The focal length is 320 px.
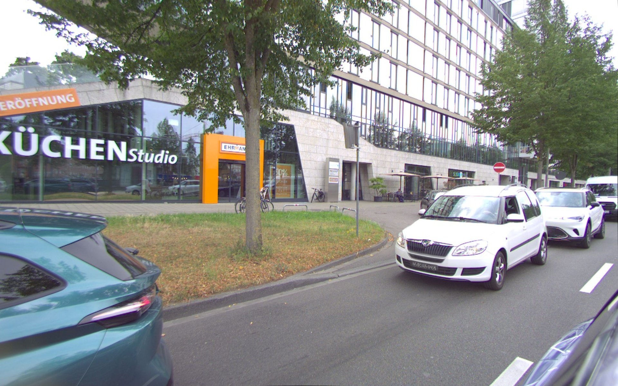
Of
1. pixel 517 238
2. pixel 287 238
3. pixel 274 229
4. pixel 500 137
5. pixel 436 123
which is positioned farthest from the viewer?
pixel 436 123

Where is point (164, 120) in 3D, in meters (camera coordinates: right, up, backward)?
(-17.76, 8.37, -40.55)

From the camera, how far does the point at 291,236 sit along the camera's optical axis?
8.18 meters

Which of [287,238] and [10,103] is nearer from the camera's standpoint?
[287,238]

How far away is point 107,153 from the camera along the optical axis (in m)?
15.8

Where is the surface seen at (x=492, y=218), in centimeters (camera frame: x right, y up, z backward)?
(310, -46, -528)

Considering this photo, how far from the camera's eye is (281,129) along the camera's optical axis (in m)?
37.4

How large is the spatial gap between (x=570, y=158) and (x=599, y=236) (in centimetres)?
2065

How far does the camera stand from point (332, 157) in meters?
24.8

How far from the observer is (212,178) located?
1888cm

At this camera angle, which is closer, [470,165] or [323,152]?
[323,152]

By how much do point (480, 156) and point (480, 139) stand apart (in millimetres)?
2335

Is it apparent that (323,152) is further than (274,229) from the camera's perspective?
Yes

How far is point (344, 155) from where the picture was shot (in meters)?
26.8

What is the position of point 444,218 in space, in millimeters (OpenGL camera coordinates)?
(2424, -495, -5525)

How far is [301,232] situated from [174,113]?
522cm

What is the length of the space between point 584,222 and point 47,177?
19996 millimetres

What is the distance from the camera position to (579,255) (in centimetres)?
738

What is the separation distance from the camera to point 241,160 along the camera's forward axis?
67.3 ft

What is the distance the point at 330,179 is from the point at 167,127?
25675 mm

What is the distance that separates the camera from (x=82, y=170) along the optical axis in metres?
15.2

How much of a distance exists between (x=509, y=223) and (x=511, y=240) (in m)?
0.30

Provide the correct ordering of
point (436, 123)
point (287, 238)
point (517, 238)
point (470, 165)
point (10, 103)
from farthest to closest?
point (470, 165), point (436, 123), point (10, 103), point (287, 238), point (517, 238)
